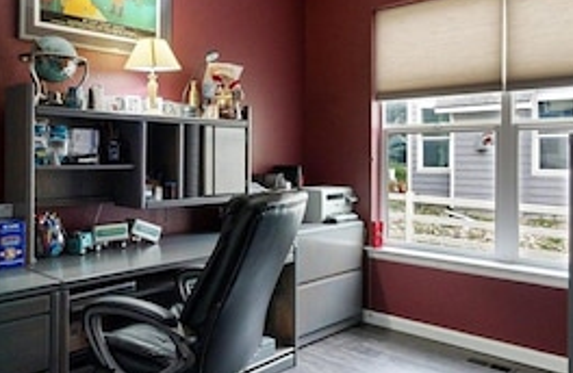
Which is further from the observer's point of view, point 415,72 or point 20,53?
point 415,72

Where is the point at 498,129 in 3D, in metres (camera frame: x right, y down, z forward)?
(1.36, -0.36, 3.53)

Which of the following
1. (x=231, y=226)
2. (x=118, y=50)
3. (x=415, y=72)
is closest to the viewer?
(x=231, y=226)

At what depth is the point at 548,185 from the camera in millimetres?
3403

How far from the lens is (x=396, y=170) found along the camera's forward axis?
402 centimetres

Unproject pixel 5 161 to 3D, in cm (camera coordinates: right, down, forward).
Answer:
(-139, -12, 239)

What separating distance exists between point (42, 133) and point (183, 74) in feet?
4.01

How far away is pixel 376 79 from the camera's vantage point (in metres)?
4.01

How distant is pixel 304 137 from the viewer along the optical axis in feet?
14.2

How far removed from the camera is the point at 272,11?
403 cm

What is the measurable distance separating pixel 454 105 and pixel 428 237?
0.98 m

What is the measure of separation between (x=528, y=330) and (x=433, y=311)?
60cm

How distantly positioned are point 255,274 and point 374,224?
2383 mm

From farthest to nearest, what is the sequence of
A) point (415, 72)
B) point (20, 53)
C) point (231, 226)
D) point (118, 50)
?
point (415, 72)
point (118, 50)
point (20, 53)
point (231, 226)

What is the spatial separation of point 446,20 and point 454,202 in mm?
1270

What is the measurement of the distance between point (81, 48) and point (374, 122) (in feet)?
7.17

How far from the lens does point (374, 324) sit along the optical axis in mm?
3882

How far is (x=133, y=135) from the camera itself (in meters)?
2.72

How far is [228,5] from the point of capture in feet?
12.0

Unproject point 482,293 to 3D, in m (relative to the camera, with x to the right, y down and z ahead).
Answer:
(1.25, 0.71, 3.42)

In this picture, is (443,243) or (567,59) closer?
(567,59)

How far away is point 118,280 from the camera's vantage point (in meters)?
2.16

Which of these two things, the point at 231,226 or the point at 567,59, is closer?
the point at 231,226
